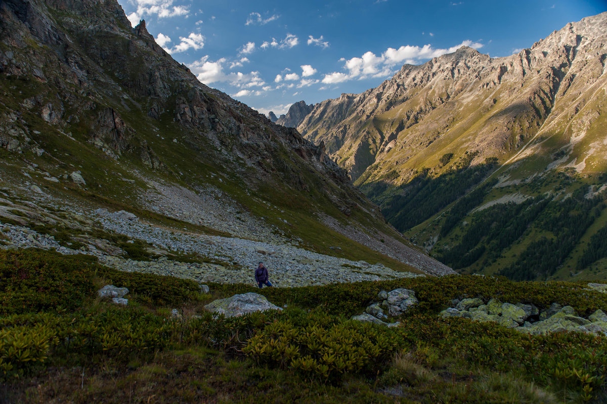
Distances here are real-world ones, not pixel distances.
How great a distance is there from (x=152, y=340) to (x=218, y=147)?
76862 millimetres

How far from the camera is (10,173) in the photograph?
2867 cm

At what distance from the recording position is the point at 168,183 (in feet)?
174

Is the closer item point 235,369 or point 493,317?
point 235,369

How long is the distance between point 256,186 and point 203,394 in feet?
218

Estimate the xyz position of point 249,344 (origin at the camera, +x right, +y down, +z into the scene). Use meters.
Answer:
(-1.55, 4.11, 7.44)

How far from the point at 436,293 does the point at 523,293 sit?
13.9ft

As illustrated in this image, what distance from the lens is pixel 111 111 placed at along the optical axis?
55.4m

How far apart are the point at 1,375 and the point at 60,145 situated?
49.0 meters

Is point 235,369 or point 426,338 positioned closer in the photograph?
point 235,369

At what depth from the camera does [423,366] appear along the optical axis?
7.25m

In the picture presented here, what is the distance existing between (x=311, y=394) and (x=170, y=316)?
667 cm

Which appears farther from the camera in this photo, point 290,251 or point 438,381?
point 290,251

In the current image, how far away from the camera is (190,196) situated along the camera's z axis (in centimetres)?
5272

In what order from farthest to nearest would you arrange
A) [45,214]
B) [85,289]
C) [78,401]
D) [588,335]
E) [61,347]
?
[45,214] → [85,289] → [588,335] → [61,347] → [78,401]

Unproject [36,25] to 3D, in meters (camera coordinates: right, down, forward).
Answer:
(-73.46, -48.74, 71.19)

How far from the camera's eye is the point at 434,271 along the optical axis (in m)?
66.8

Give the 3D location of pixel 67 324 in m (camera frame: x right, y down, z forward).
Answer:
(-6.39, 3.31, 7.00)

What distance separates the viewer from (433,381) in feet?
21.7

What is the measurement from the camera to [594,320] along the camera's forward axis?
10656 millimetres

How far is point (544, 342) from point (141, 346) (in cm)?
1178

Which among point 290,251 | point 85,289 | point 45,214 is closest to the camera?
point 85,289

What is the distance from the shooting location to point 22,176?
95.2ft
